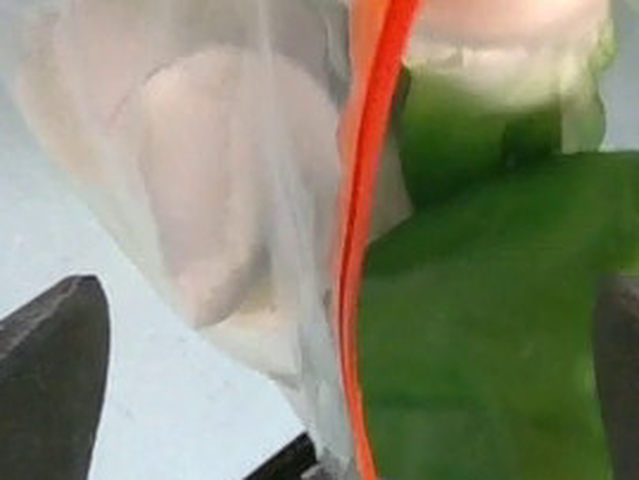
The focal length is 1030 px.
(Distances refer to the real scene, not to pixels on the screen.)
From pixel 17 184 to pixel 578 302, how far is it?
0.792 feet

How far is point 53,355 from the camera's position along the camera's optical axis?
122 mm

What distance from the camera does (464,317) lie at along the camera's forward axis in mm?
205

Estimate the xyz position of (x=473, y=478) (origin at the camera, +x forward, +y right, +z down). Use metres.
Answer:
(0.213, 0.032, 0.049)

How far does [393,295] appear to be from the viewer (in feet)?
0.70

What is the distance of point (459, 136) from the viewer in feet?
0.69

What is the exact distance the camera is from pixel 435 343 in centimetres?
20.9

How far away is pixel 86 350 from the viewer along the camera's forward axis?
0.449ft

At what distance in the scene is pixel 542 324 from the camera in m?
0.20

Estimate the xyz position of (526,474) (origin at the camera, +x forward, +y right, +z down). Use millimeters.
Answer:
(203, 41, 46)

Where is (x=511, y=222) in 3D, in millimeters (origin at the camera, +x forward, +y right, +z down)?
(203, 39, -4)

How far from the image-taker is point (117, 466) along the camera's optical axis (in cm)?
39.7

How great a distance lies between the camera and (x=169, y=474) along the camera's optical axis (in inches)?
15.90
